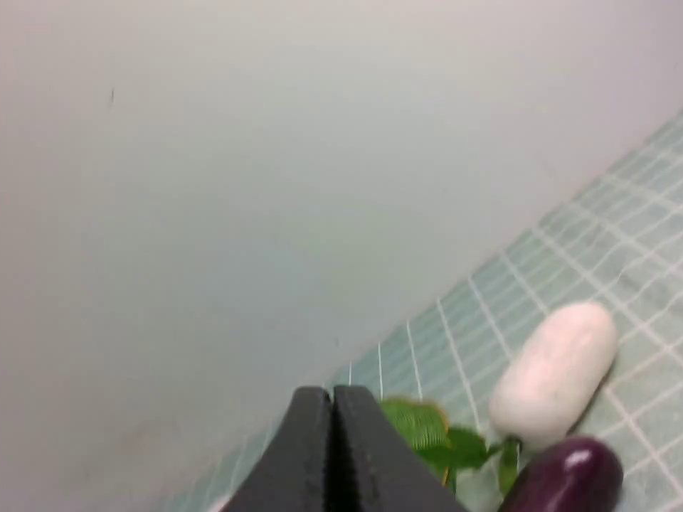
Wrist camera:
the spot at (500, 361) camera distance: 0.557 m.
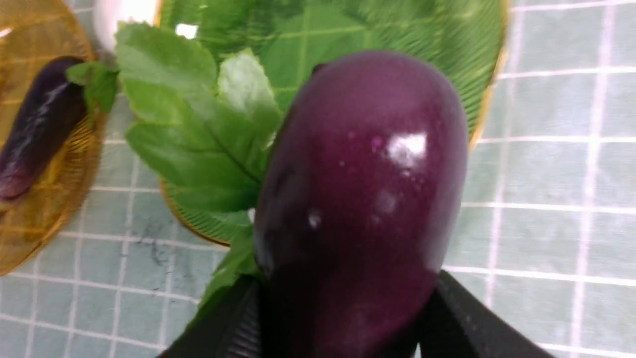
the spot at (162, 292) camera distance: 0.356 m.
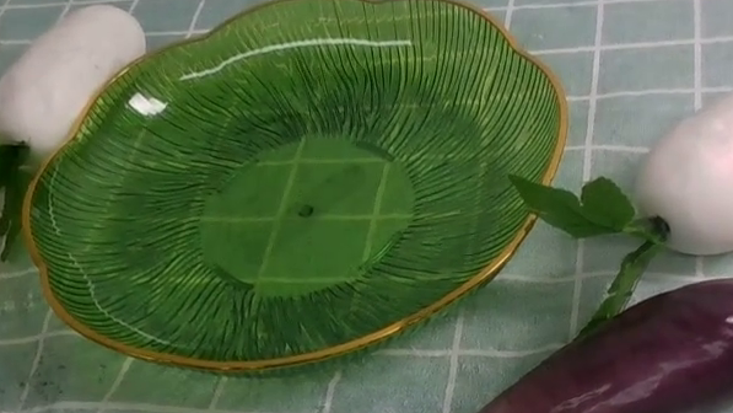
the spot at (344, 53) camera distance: 0.589 m.
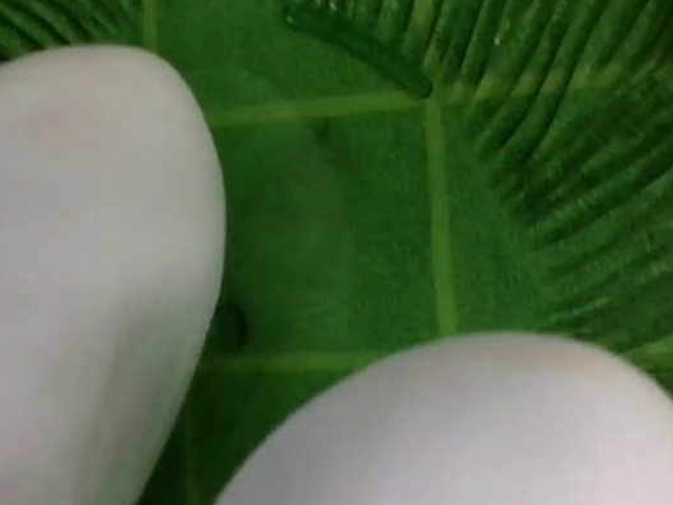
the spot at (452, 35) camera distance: 0.175 m.
